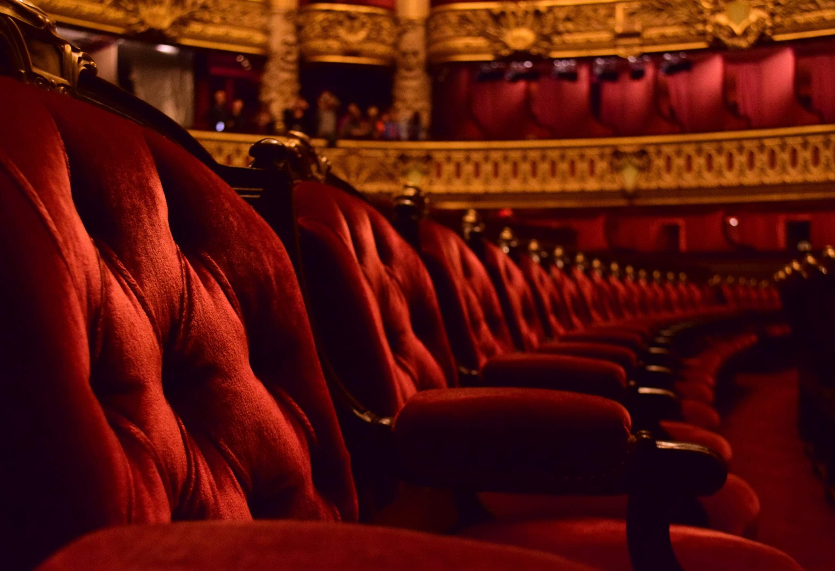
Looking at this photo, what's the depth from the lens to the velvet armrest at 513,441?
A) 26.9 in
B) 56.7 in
B
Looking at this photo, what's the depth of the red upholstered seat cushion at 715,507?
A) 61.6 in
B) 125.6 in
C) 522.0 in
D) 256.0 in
A
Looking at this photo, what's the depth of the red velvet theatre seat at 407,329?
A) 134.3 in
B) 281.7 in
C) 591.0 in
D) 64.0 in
D
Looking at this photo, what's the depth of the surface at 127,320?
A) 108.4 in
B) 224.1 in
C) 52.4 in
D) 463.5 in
C
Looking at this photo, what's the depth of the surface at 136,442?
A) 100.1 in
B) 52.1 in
B
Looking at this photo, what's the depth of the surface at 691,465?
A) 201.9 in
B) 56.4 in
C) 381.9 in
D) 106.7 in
B
